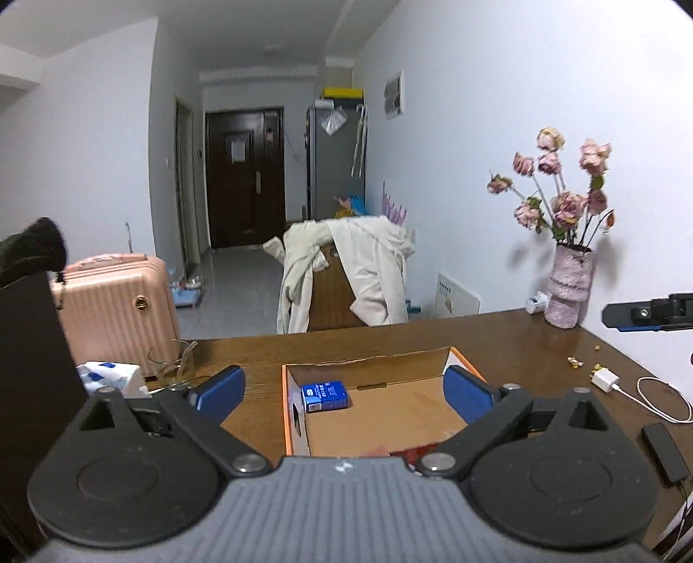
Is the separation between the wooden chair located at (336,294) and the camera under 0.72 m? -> No.
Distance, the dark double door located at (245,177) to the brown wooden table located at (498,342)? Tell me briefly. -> About 4.44 m apart.
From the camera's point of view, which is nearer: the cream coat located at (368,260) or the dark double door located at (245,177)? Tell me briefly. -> The cream coat, it seems.
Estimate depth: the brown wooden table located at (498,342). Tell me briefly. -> 0.74 m from the camera.
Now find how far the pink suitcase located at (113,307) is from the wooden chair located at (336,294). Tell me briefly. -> I'd say 0.91 m.
